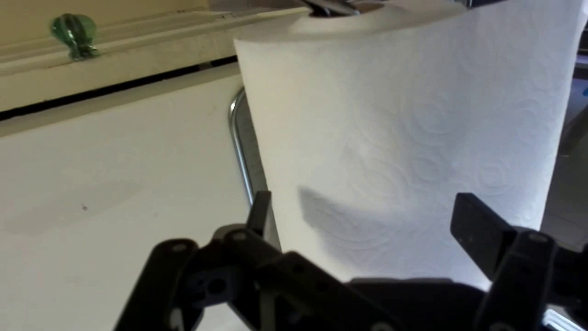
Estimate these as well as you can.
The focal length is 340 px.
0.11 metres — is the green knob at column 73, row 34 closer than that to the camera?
No

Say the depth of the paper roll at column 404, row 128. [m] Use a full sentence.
The paper roll at column 404, row 128 sits 0.156 metres from the camera.

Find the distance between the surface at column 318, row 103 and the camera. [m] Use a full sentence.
The depth of the surface at column 318, row 103 is 0.153 metres.

